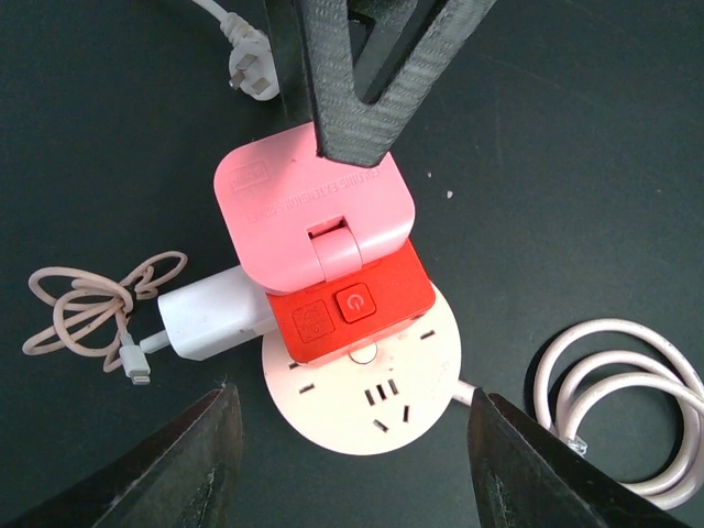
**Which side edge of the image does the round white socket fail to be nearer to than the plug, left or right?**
Left

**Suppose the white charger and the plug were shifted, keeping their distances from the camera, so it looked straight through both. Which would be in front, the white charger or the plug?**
The white charger

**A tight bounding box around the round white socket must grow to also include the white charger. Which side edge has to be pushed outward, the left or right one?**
Left

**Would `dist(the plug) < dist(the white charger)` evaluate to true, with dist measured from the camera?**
No

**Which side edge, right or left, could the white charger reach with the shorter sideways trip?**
Left

